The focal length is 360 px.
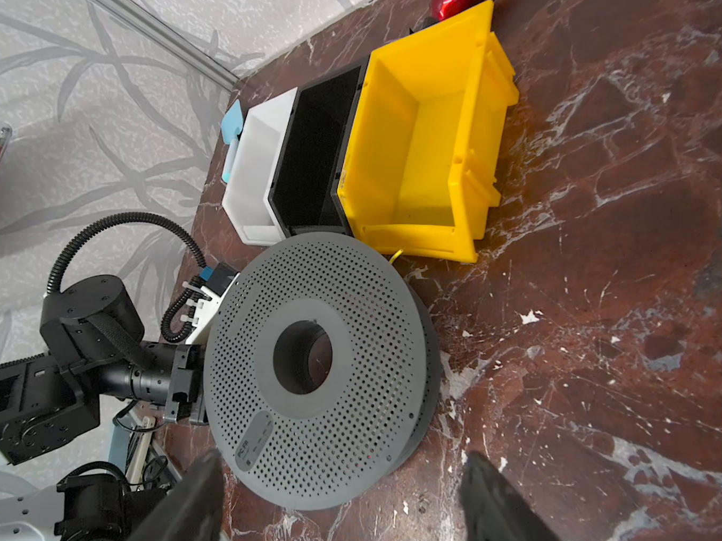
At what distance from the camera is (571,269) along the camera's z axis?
268 millimetres

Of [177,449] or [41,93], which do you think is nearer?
[177,449]

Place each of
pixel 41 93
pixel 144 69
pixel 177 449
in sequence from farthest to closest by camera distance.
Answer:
pixel 144 69 → pixel 41 93 → pixel 177 449

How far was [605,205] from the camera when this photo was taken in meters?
0.264

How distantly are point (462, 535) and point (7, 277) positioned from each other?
0.798 metres

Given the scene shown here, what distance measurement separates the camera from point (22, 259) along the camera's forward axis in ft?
2.011

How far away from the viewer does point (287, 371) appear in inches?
12.14

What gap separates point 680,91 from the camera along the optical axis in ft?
0.827

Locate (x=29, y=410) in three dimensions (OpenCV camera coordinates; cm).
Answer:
(-29.1, 11.4, 29.8)

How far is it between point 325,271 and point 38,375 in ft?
0.932

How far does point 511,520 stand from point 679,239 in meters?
0.241

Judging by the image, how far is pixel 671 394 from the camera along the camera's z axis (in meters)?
0.221

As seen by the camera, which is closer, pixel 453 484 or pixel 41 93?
pixel 453 484

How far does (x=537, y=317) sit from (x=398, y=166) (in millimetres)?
190

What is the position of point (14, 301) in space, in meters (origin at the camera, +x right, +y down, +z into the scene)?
(-0.631, 0.052, 0.611)

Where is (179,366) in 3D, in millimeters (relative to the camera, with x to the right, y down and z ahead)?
(-167, 82, 321)

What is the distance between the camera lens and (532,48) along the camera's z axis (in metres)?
0.330

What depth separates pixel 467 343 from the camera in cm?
30.3

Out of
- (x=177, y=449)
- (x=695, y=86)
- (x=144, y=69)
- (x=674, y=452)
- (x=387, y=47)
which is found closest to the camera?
(x=674, y=452)

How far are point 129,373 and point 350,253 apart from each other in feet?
0.822

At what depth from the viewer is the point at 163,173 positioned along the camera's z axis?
2.523 feet

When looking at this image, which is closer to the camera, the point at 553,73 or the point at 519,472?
the point at 519,472

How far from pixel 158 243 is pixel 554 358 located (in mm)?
790
